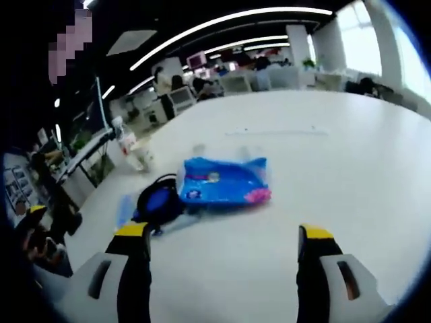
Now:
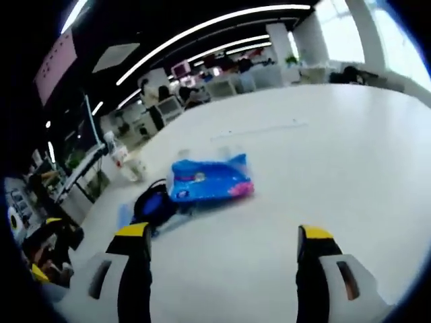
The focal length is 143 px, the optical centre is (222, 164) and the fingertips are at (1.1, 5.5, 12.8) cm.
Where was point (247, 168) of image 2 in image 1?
[266, 174]
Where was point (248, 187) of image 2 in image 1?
[265, 194]
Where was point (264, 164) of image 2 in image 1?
[282, 170]
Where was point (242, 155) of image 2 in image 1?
[262, 158]
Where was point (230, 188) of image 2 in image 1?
[246, 193]
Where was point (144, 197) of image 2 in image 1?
[149, 191]
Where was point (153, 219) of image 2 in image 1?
[157, 217]
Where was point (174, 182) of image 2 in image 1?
[185, 180]
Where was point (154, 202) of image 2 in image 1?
[160, 197]
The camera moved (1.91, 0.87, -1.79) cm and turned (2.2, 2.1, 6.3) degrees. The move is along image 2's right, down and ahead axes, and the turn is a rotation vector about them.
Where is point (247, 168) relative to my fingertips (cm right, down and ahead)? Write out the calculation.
Match in image 1: (266, 174)
Lens distortion: too large to triangulate
Depth by eye ≈ 22.6 cm
Right of the camera = (x − centre x) × depth / focal length = (247 − 222) × 22.6 / 143 = 4.0 cm
Down from the camera = (y − centre y) × depth / focal length = (168 − 164) × 22.6 / 143 = 0.6 cm
Offset = (right, down, depth) − fingertips = (4.0, 0.6, 22.6) − (1.1, 5.5, 12.8) = (2.9, -4.9, 9.8) cm
Would the fingertips close on that exact spot? no
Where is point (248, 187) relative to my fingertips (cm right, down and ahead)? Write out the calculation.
Match in image 1: (265, 194)
Lens distortion: too large to triangulate
Depth by eye ≈ 21.0 cm
Right of the camera = (x − centre x) × depth / focal length = (248 − 222) × 21.0 / 143 = 3.8 cm
Down from the camera = (y − centre y) × depth / focal length = (187 − 164) × 21.0 / 143 = 3.4 cm
Offset = (right, down, depth) − fingertips = (3.8, 3.4, 21.0) − (1.1, 5.5, 12.8) = (2.7, -2.1, 8.2) cm
Would the fingertips close on that exact spot? no
